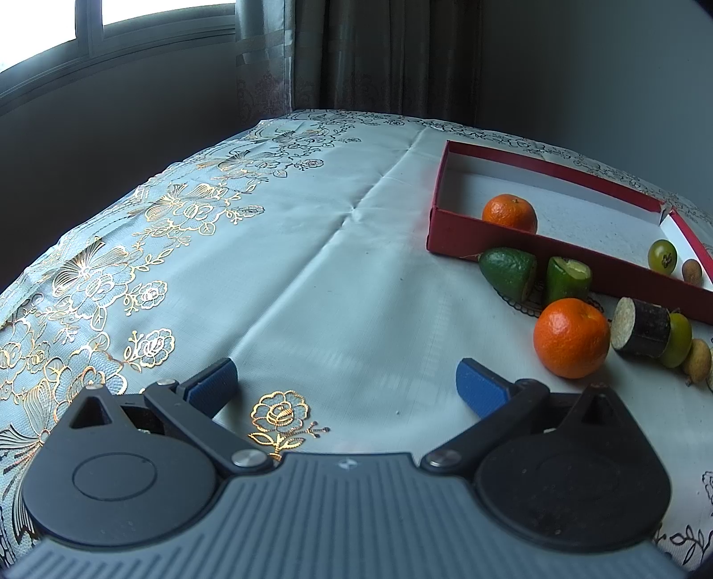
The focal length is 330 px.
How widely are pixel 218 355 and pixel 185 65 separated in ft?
2.520

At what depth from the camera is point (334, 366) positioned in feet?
0.511

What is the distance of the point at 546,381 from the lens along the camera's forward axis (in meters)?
0.144

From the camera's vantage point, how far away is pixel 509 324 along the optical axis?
17.8cm

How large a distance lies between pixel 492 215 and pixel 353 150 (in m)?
0.242

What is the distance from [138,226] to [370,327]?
0.238m

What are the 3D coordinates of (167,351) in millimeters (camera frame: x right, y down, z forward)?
(-97, 36, 157)

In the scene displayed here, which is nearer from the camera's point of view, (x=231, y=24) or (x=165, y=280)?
(x=165, y=280)

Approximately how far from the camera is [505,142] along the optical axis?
19.05 inches

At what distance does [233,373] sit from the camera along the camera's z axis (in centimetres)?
13.9

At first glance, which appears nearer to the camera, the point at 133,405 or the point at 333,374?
the point at 133,405

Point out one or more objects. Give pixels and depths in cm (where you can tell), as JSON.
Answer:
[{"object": "small brown fruit", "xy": [692, 271]}, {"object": "shallow red box", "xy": [456, 232], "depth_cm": 21.0}, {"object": "tablecloth", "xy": [290, 267], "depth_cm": 21.6}, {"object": "dark cane chunk", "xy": [642, 328]}, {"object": "green round fruit", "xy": [663, 255]}]

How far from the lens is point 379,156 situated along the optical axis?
1.264 feet

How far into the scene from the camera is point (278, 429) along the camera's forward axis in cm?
12.8

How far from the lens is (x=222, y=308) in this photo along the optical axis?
185 millimetres

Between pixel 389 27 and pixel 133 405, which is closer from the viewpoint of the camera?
pixel 133 405

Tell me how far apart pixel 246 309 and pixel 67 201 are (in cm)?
70.9

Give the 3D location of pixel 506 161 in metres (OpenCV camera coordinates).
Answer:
(0.179, -0.138, 0.329)
